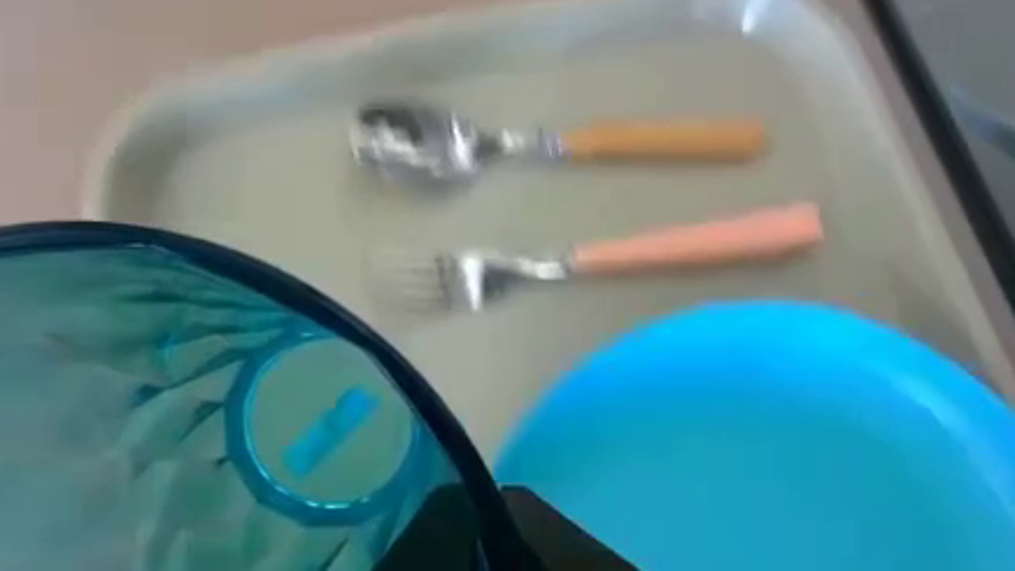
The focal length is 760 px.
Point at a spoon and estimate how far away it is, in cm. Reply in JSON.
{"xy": [417, 143], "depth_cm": 30.3}
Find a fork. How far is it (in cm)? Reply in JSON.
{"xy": [434, 278], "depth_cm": 29.3}
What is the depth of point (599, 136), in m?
0.304
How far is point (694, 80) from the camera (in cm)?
31.7
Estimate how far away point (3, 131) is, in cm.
29.8
